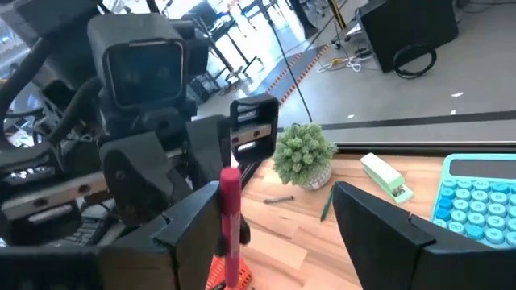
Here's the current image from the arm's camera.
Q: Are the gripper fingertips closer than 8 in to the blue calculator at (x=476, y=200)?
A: nope
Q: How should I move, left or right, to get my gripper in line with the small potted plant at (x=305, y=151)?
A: right
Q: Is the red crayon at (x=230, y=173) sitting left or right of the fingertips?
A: left
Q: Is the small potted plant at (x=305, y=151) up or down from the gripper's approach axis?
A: down
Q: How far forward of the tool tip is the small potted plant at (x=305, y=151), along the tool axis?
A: 40.8 cm
